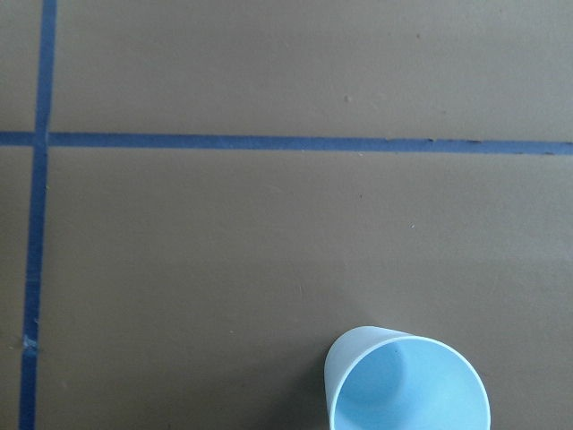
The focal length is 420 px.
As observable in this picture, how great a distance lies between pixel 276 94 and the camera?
29.1 centimetres

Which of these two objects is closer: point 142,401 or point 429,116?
point 142,401

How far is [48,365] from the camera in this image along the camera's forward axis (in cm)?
26.6

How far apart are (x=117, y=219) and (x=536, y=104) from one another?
1.008 ft

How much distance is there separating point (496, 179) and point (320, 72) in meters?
0.146

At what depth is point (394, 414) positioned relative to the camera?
267 millimetres

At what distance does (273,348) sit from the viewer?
27.6cm

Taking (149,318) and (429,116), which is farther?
(429,116)

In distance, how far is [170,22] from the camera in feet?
0.951

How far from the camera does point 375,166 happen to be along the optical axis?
0.291m

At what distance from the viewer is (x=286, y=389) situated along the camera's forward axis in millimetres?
275

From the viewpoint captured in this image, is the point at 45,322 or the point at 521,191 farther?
the point at 521,191

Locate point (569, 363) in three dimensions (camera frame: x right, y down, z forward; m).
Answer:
(0.197, 0.101, 0.288)

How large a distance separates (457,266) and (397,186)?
0.225ft

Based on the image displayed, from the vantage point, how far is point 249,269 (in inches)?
11.01

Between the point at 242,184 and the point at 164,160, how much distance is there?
0.179ft

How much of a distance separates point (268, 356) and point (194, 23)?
234 mm

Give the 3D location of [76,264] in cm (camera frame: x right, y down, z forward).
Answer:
(-13.8, 3.1, 27.2)

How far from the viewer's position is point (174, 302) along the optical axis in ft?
0.901

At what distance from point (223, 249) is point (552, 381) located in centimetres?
24.4

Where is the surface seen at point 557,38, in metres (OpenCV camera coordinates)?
(0.202, -0.133, 0.308)
